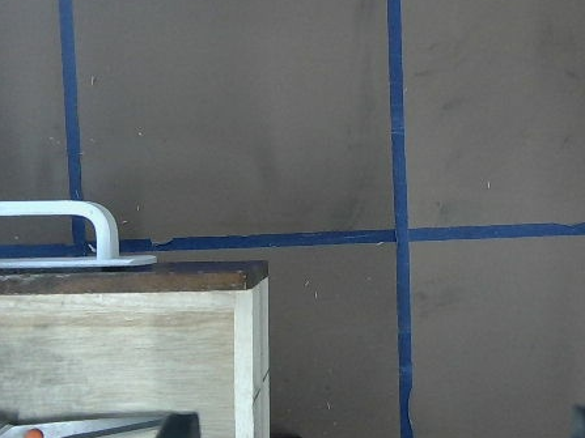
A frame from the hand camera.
(1) How far into the scene is the point at (403, 194), counting from the camera?
Solution: Around 0.450 meters.
(2) Report the point-to-point distance between the point at (356, 234) and the point at (296, 351).
Solution: Around 0.101 meters.
(3) The point at (90, 356) — depth?
Solution: Around 0.356 meters.
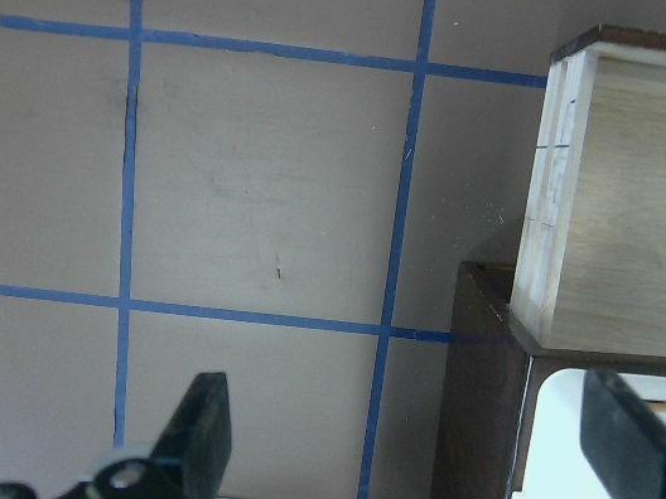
(4) How far into the scene is the point at (626, 47), counting from the camera?
Solution: Around 0.309 meters.
(5) Report the point-to-point distance between the point at (232, 4) and the point at (183, 199).
Solution: Around 0.169 meters.
(6) The point at (232, 4) — depth?
Solution: Around 0.483 meters.
